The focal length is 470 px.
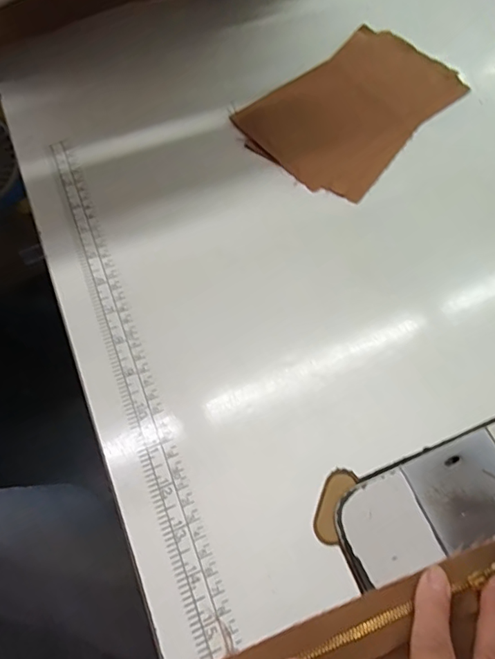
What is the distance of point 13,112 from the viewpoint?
0.415m

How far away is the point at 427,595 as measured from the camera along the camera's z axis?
0.813 feet

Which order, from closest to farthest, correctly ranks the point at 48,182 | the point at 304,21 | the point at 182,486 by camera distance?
the point at 182,486
the point at 48,182
the point at 304,21

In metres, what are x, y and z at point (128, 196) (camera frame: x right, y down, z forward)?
(-0.097, -0.108, 0.378)

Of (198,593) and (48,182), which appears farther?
(48,182)

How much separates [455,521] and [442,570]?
0.099 ft

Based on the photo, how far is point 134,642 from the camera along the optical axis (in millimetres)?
333

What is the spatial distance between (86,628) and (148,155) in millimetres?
367

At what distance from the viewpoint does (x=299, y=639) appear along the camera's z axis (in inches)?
9.74

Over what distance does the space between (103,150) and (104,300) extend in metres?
0.148

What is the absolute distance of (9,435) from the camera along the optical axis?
3.751 ft

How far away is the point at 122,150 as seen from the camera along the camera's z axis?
1.315 feet

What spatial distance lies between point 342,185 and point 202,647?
337mm

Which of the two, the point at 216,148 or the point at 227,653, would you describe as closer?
the point at 227,653

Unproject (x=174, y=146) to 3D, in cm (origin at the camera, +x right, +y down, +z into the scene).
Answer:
(-6.3, -15.7, 40.2)

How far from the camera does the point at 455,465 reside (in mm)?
290

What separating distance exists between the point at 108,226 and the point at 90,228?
0.015 m

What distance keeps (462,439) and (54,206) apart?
1.130ft

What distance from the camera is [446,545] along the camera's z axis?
271mm

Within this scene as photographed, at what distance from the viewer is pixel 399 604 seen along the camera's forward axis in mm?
254

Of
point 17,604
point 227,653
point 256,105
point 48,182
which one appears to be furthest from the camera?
point 256,105

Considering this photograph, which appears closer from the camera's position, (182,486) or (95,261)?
(182,486)

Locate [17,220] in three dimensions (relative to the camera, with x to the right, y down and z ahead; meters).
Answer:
(-0.413, -0.197, 0.839)
